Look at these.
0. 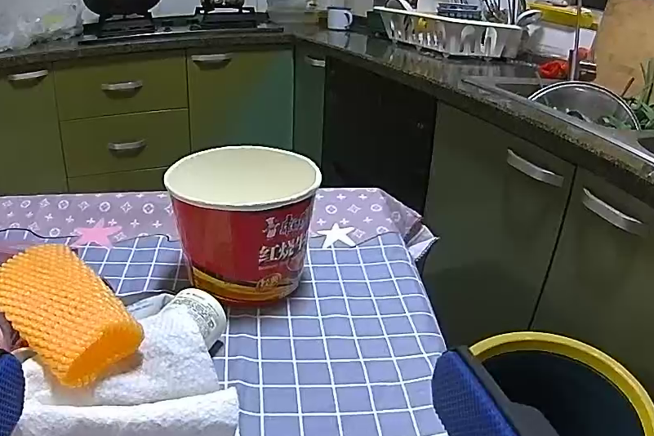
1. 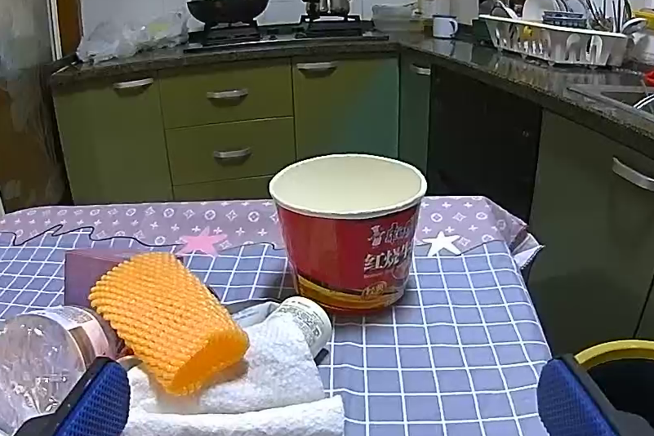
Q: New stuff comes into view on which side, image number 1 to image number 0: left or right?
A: right
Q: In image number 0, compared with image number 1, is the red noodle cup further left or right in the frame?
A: left
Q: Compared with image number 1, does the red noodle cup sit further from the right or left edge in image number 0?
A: right
